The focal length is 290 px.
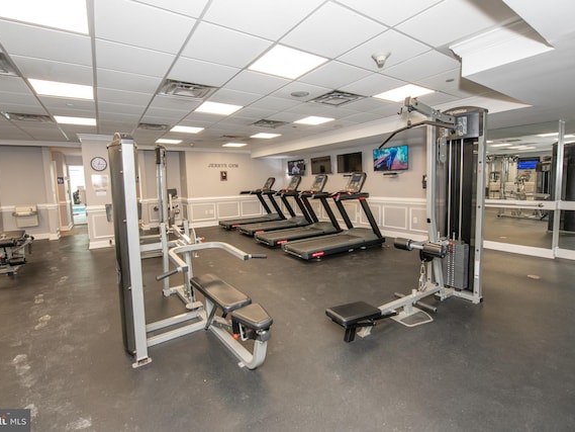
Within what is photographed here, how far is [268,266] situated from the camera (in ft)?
17.1

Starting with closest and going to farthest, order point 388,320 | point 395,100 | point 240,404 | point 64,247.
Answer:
1. point 240,404
2. point 388,320
3. point 395,100
4. point 64,247

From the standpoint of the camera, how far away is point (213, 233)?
878 cm

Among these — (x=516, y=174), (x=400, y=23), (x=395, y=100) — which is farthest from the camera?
(x=516, y=174)

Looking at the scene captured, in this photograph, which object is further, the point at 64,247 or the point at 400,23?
the point at 64,247

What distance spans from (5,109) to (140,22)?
13.2 ft

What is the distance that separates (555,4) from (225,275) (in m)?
4.63

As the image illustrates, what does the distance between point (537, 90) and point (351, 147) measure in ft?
16.6

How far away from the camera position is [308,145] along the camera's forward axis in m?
8.00

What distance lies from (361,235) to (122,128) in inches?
226

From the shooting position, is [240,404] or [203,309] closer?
[240,404]

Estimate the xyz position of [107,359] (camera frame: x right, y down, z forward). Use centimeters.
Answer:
(-158, 126, 255)

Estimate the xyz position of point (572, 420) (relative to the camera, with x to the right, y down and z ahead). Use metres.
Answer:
(1.77, 1.27, 1.84)

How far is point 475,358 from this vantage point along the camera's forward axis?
8.12 ft

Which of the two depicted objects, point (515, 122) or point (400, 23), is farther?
point (515, 122)

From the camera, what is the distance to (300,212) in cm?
1068

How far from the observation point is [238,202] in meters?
10.7

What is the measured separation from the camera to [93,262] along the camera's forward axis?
5.75 metres

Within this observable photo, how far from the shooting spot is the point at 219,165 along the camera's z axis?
33.3ft

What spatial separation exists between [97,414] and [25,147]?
29.3ft

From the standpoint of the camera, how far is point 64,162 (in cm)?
1019

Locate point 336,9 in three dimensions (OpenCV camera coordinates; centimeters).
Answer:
(36, -154, 220)

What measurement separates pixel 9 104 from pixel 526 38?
6425 mm
